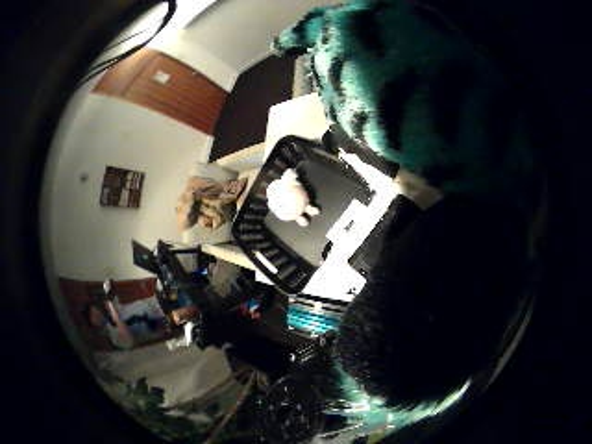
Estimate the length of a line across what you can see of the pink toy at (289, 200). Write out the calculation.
Real size ≈ 16.1 cm
Edge pixels: (277, 180), (304, 224)
Apparent size = sqrt((304 - 277)^2 + (224 - 180)^2) = 52 px
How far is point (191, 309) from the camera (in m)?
0.582
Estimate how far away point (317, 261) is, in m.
0.427
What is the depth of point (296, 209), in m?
0.394
